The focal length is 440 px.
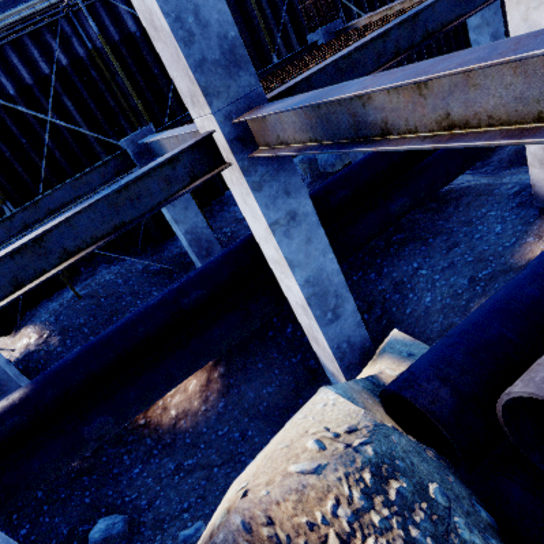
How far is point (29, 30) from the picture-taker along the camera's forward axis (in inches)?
452

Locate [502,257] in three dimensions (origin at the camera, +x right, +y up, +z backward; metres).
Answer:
(3.92, 0.22, -7.36)

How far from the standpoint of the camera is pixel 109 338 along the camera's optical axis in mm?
6860

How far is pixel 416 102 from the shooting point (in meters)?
2.65

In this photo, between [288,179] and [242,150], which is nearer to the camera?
[242,150]

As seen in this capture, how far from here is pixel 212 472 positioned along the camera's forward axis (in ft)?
23.9

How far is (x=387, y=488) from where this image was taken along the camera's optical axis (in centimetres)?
227

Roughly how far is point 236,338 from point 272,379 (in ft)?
4.45

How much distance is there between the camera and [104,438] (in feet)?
21.9

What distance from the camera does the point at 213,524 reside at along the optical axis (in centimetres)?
236

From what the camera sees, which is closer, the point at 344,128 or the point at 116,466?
the point at 344,128

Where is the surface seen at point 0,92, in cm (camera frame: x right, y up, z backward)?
(-671, 436, -1164)

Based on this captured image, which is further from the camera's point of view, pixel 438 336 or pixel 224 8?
pixel 438 336

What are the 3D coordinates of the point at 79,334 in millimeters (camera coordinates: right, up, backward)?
(-4787, -1623, -10927)

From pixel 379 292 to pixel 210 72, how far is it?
16.9 ft

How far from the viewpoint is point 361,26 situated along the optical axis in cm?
921

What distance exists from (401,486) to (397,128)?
7.16 feet

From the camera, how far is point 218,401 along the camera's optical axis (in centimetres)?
832

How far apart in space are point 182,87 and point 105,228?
163 centimetres

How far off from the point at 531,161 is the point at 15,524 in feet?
35.3

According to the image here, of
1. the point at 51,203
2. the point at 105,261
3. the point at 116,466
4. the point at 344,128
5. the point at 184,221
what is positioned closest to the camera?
the point at 344,128

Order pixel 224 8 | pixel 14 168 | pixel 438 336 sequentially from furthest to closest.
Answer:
pixel 14 168 > pixel 438 336 > pixel 224 8

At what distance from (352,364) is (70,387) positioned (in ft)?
14.0
